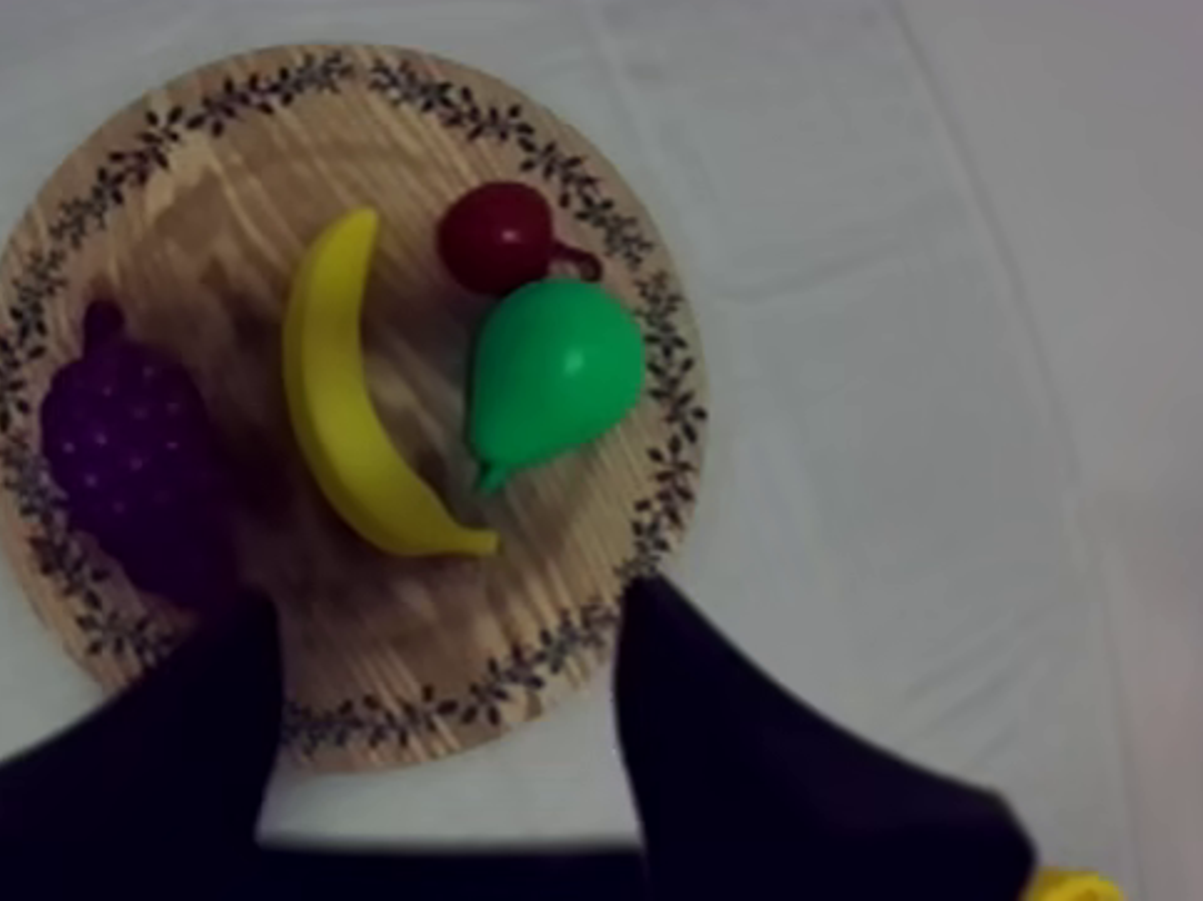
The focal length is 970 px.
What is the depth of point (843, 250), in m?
0.46
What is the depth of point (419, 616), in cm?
38.2
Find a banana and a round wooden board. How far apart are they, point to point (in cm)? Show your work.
Banana: pixel (382, 499), depth: about 35.9 cm
Round wooden board: pixel (439, 645), depth: about 38.1 cm
Difference in the image plane: about 6.4 cm
Depth difference = 38.1 - 35.9 = 2.2 cm
Straight-line distance = sqrt(difference in the image plane^2 + depth difference^2) = sqrt(6.4^2 + 2.2^2) = 6.8 cm
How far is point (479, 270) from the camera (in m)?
0.38
